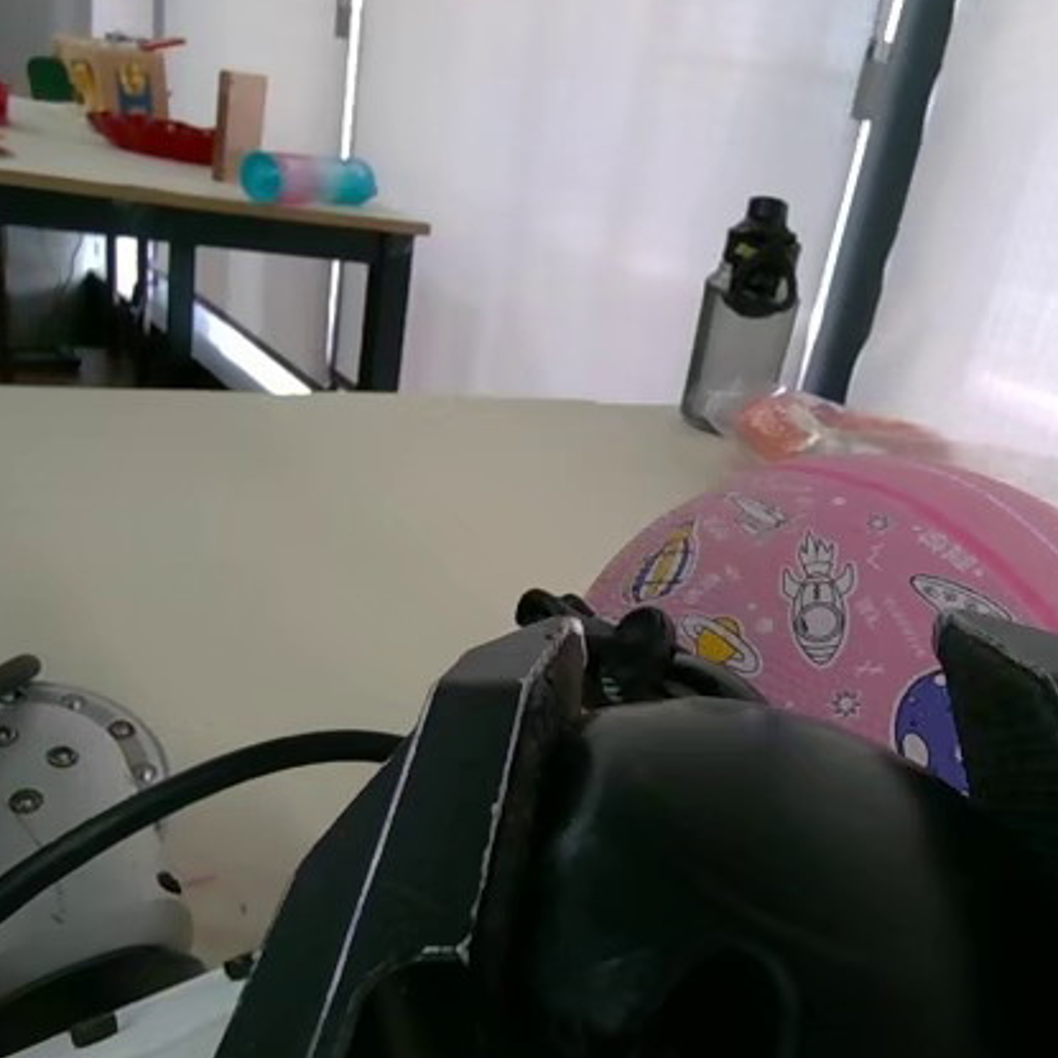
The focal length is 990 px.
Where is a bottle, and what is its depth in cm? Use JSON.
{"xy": [750, 294], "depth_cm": 88.9}
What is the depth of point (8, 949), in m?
0.18
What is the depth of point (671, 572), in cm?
22.4
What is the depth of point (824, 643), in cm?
19.4
